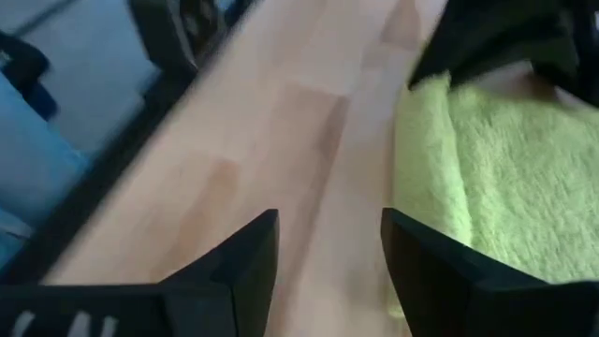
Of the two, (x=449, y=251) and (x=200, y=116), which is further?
(x=200, y=116)

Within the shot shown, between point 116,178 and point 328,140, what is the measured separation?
0.110m

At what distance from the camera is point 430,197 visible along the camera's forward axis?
0.470ft

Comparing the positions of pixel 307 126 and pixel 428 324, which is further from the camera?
pixel 307 126

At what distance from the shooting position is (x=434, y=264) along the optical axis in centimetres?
6.9

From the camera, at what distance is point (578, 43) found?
0.157m

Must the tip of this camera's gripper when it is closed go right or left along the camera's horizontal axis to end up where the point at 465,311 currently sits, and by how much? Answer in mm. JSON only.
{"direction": "right", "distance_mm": 21}

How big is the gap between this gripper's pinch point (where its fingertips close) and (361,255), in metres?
0.036

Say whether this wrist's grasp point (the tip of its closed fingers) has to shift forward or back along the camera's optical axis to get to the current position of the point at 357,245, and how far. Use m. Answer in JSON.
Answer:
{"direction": "forward", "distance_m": 0.029}

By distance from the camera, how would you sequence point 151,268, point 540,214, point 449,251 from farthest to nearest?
point 540,214, point 151,268, point 449,251

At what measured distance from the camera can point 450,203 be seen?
0.141 m

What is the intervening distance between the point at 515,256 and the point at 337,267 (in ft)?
0.279

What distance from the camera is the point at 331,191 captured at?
0.501ft

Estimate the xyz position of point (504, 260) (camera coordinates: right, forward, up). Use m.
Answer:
(0.092, 0.138, -0.042)

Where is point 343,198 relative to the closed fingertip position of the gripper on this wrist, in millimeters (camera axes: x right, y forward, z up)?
(9, 42, 4)

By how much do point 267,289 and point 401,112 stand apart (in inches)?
5.22

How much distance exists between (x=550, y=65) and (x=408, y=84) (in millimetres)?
81

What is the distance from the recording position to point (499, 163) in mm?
171

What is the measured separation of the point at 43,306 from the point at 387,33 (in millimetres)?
257

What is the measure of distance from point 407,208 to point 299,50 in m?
0.136

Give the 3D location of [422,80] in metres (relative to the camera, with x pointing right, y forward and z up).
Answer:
(0.070, 0.178, 0.053)

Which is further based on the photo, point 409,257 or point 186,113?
point 186,113

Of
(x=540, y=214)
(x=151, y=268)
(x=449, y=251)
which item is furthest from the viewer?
(x=540, y=214)

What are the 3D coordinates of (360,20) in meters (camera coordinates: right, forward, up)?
(0.046, 0.246, 0.122)

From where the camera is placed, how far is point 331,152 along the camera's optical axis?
0.167 metres

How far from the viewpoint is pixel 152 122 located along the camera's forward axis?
167 millimetres

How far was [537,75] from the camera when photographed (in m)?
0.210
